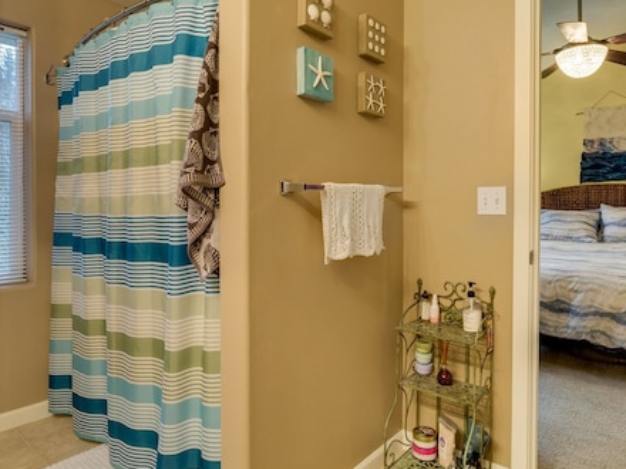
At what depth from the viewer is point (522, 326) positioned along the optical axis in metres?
1.71

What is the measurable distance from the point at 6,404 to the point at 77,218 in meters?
1.06

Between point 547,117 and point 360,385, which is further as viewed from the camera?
point 547,117

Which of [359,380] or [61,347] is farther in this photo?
[61,347]

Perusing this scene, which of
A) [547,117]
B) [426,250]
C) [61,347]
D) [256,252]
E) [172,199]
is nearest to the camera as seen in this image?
[256,252]

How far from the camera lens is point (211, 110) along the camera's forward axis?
1428 mm

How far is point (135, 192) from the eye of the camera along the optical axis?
69.4 inches

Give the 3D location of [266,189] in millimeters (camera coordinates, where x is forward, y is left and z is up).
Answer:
(1386, 147, 146)

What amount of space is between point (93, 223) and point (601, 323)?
10.1 ft

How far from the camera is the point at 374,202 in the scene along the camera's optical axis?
168 centimetres

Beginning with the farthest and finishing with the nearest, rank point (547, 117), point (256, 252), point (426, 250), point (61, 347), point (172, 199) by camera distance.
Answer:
point (547, 117) → point (61, 347) → point (426, 250) → point (172, 199) → point (256, 252)

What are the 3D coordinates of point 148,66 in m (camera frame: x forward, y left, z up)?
(1.70, 0.65, 0.67)

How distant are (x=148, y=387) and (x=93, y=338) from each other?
1.60 feet

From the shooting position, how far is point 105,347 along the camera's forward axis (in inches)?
81.9

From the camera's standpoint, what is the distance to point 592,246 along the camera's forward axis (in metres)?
3.86

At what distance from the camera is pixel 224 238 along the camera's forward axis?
4.62 feet

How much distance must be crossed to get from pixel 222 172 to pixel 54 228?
1.46 metres

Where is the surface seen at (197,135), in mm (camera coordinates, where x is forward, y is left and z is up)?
(1377, 369, 318)

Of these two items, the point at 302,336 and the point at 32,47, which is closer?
the point at 302,336

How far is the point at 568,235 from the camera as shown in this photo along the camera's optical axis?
168 inches

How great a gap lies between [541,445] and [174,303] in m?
1.83

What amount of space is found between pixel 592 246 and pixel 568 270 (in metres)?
1.08

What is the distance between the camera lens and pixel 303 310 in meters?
1.55
